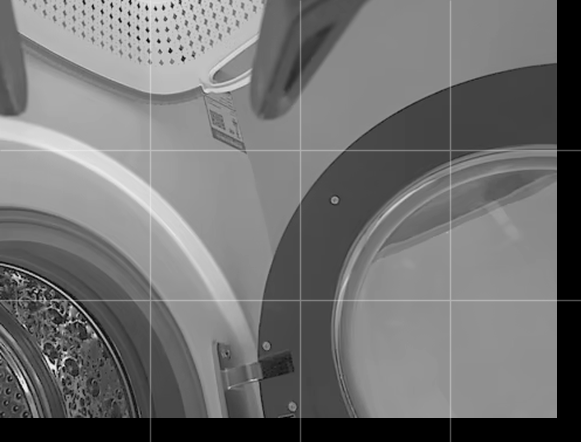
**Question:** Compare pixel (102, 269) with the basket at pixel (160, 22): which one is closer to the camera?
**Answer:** pixel (102, 269)

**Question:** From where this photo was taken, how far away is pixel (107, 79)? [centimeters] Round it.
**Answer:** 56

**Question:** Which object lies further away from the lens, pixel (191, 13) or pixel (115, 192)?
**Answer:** pixel (191, 13)

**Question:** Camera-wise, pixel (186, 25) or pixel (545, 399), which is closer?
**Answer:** pixel (545, 399)

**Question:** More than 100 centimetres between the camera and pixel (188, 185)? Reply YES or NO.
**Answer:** NO

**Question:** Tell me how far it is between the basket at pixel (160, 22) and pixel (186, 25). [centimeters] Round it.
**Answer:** 3

